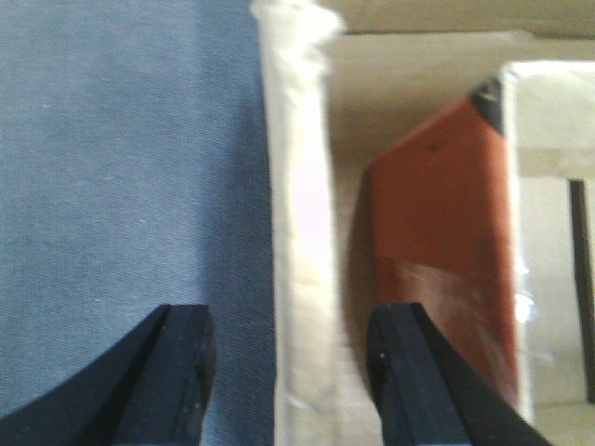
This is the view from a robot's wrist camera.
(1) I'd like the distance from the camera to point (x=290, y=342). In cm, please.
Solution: About 9.5 centimeters from the camera.
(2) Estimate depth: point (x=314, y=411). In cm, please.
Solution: About 9.7 centimeters from the camera.
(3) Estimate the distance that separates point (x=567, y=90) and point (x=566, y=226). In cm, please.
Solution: About 17.7 centimeters apart.
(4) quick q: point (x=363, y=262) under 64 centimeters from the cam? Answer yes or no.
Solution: Yes.
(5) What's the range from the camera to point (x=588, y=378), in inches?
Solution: The depth is 11.1 inches.
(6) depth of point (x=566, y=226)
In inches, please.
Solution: 11.4 inches, roughly.
